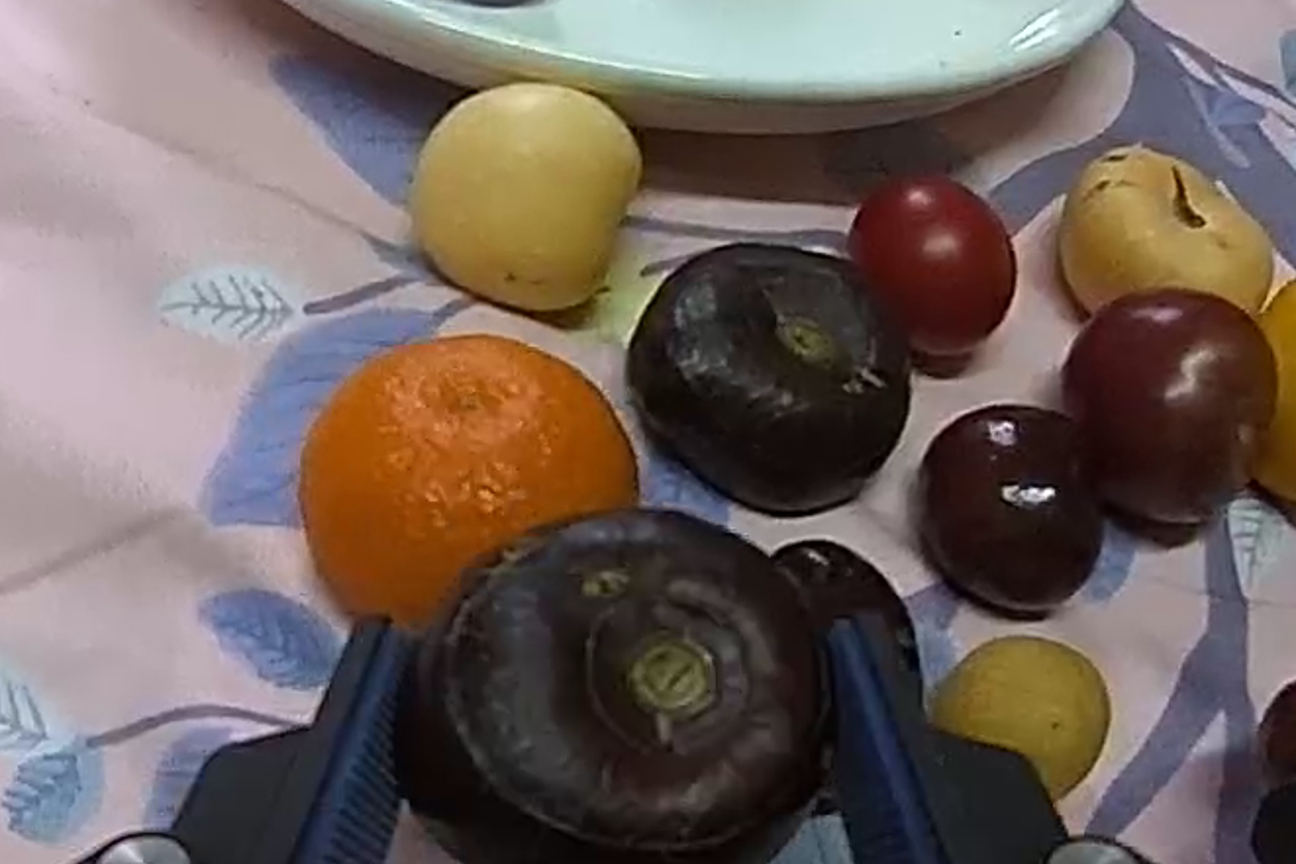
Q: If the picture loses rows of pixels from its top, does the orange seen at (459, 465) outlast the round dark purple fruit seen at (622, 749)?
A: no
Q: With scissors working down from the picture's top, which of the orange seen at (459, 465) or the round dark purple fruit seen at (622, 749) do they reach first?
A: the orange
